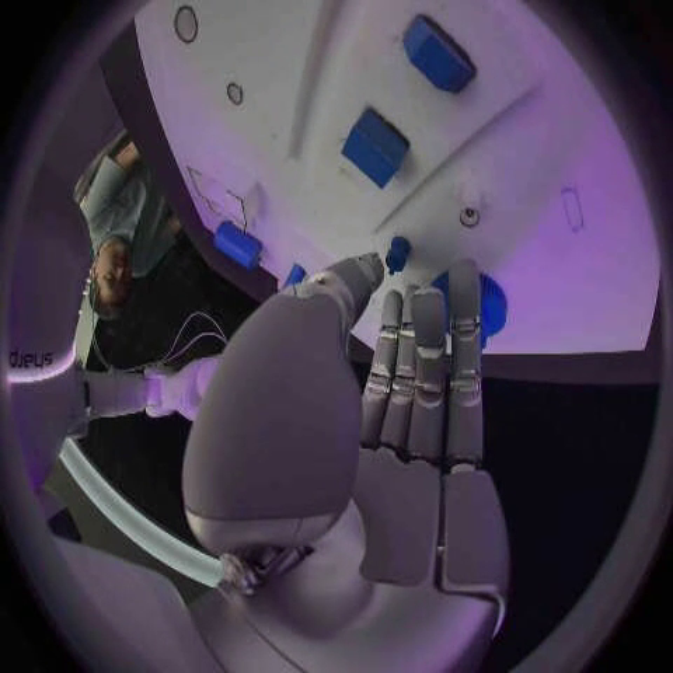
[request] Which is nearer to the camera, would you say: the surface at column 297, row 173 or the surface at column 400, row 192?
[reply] surface at column 400, row 192
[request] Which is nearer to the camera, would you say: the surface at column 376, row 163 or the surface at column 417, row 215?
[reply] surface at column 376, row 163
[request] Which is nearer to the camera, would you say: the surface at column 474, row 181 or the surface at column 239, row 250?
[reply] surface at column 474, row 181
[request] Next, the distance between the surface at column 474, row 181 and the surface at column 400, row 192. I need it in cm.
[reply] 3.7
